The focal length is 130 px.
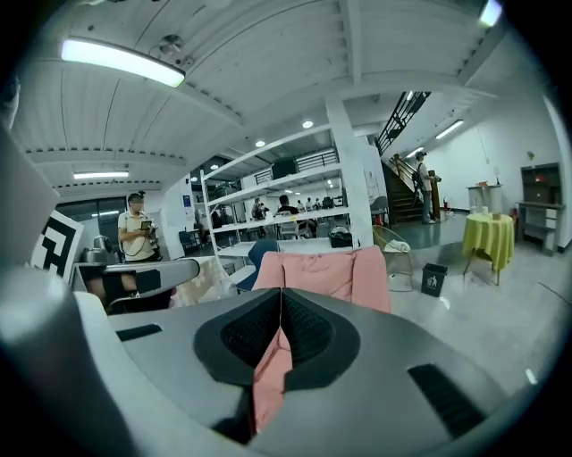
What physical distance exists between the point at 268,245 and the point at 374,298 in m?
1.198

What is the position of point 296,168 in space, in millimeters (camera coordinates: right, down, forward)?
(126, -608, 1386)

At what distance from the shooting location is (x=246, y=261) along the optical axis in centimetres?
255.8

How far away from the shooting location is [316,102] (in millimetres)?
1590

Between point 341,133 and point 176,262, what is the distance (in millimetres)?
1926

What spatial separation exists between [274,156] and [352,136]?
3.354 ft

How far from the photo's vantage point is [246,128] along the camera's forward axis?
208.4 centimetres

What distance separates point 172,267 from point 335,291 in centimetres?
64.7

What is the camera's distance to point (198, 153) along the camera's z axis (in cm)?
262.5

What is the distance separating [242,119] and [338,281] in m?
2.746

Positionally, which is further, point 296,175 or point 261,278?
point 296,175

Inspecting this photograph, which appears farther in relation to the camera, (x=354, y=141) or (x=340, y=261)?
(x=354, y=141)

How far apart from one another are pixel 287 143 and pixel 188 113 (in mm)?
1724

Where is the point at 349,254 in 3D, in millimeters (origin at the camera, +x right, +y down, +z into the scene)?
(316, 148, 619)

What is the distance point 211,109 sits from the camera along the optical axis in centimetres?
136.5

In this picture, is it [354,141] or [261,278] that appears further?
[354,141]

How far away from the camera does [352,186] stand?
1.453 metres

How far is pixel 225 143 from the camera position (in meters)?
2.334

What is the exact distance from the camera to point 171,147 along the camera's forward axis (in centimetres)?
210.5

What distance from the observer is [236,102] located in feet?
5.145

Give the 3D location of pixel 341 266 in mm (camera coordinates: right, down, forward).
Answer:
(273, 199, 602)
